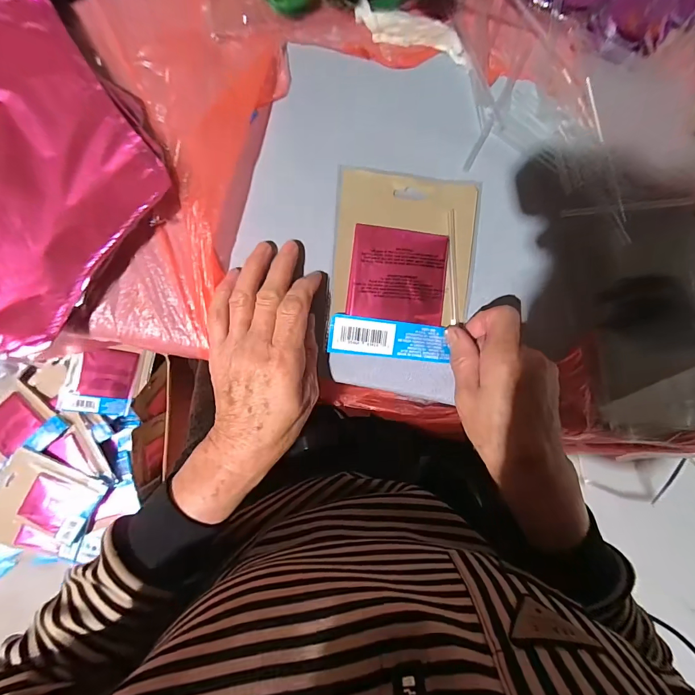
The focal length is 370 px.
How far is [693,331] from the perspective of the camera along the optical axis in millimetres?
342

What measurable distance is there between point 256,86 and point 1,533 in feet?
2.568

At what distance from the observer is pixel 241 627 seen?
0.181 m

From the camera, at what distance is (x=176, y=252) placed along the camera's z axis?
288 mm

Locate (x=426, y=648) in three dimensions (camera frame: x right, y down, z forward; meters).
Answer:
(0.037, 0.140, 0.171)

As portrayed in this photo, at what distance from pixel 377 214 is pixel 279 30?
0.156m

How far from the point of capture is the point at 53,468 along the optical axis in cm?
59.8

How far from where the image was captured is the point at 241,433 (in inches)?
10.51

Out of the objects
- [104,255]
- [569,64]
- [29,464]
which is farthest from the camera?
[29,464]

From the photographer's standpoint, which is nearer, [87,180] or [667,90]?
[87,180]

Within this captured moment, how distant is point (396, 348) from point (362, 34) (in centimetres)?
24.9

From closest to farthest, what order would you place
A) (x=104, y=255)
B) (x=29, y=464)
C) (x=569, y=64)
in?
(x=104, y=255) → (x=569, y=64) → (x=29, y=464)

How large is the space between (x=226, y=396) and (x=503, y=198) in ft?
0.929

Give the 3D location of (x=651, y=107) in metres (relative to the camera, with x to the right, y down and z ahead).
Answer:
(0.263, -0.208, 0.319)

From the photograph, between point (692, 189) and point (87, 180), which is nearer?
point (87, 180)

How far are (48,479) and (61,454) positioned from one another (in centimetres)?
5.4

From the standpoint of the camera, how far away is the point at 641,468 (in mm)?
631

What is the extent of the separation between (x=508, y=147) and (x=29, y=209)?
375 millimetres

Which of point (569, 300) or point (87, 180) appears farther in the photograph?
point (569, 300)

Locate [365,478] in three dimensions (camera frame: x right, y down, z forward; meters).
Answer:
(0.018, 0.128, 0.361)

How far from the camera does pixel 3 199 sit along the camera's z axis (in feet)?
0.854

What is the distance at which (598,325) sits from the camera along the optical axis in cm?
33.1

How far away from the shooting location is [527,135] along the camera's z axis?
1.032ft
